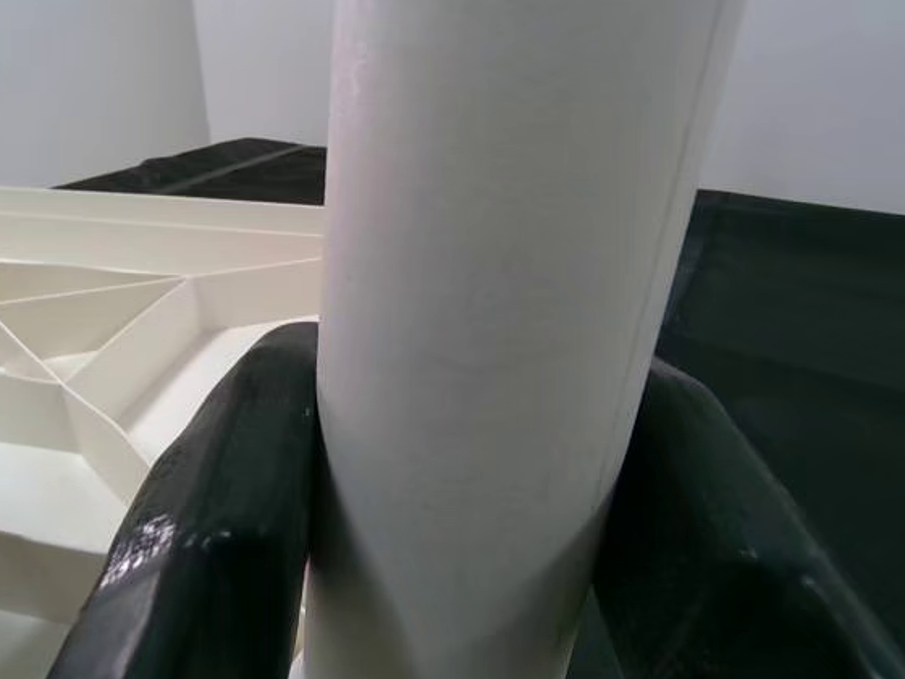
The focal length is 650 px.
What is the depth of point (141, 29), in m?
0.828
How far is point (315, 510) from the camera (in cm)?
7.1
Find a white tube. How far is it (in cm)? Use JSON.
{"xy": [527, 71], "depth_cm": 5.2}
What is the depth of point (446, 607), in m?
0.066
